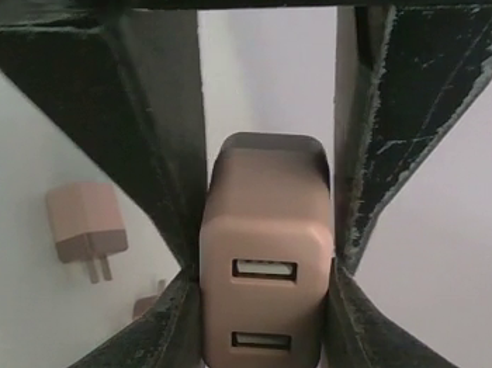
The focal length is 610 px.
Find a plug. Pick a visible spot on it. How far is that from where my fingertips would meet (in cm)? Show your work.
Where the fingertips would meet: pixel (264, 274), depth ≈ 14.9 cm
Plug: pixel (80, 204), depth ≈ 35.9 cm
Forward = object depth - fingertip depth = 35.9 - 14.9 = 21.0 cm
Right of the fingertips ≈ -11.1 cm
Down from the fingertips ≈ -1.7 cm
Distance = sqrt(forward^2 + right^2 + down^2) = sqrt(21.0^2 + (-11.1)^2 + (-1.7)^2) = 23.8 cm
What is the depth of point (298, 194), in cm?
12.2
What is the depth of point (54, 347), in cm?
34.4
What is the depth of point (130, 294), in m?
0.42
